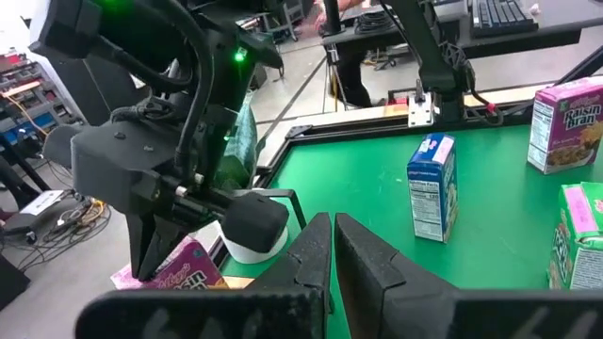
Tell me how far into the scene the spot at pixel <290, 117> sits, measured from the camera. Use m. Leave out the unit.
3.255
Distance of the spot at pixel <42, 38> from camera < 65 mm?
no
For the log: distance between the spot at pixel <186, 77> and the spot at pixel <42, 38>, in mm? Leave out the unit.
75
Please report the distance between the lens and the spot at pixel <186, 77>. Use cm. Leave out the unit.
20.5
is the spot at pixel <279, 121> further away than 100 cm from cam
yes
